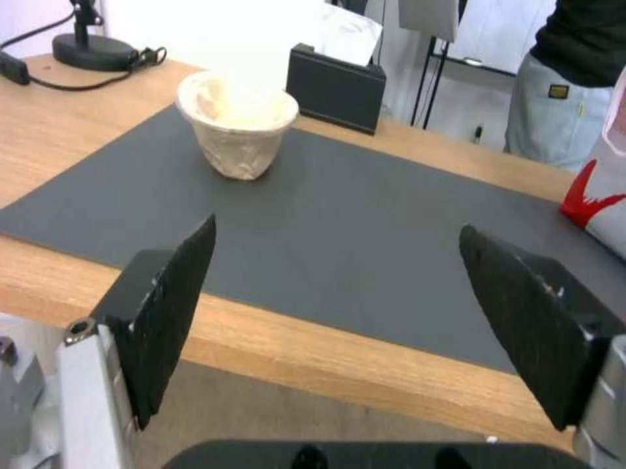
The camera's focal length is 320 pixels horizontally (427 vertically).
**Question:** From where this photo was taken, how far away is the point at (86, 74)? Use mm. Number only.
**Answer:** 559

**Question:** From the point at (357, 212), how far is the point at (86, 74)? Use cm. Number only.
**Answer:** 52.4

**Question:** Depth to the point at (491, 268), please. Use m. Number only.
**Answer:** 0.110

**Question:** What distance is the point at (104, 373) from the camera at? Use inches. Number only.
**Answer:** 2.6

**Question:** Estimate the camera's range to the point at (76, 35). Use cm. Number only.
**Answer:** 58.9

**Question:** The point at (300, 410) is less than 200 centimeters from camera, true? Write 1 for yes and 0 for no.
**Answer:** 1

